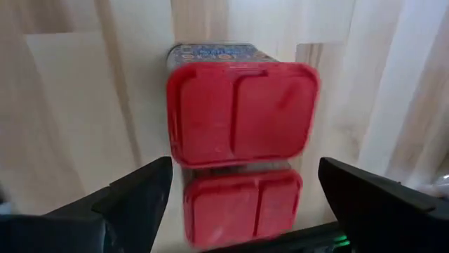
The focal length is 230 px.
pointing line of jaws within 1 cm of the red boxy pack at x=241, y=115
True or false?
false

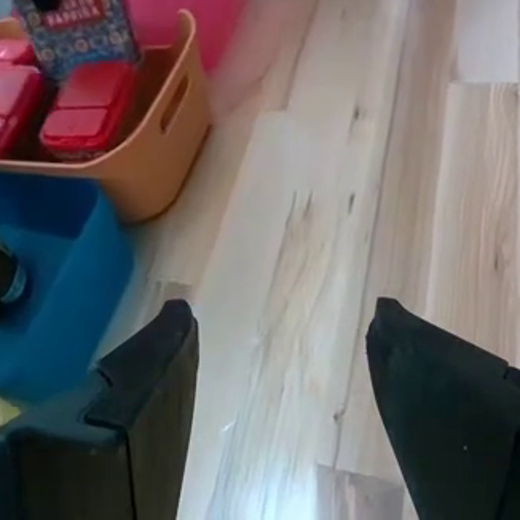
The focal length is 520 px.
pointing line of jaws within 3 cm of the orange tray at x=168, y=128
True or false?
false

